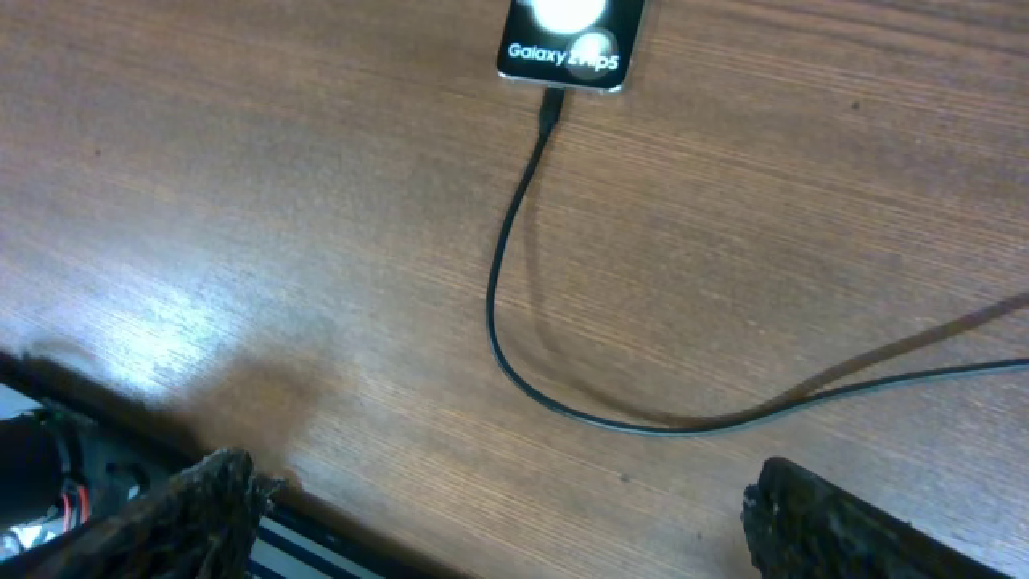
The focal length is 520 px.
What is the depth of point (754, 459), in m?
0.244
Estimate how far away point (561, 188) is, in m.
0.275
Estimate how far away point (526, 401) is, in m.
0.274
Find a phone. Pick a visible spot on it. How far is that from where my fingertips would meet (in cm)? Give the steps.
Where the fingertips would meet: pixel (508, 480), depth ≈ 9.5 cm
Phone: pixel (569, 37), depth ≈ 27.3 cm
Ahead = object depth - fingertip depth = 27.3 - 9.5 = 17.8 cm
Right of the fingertips ≈ 3.2 cm
Down from the fingertips ≈ -16.6 cm
Distance = √(ahead² + right² + down²) = √(17.8² + 3.2² + (-16.6)²) = 24.5 cm
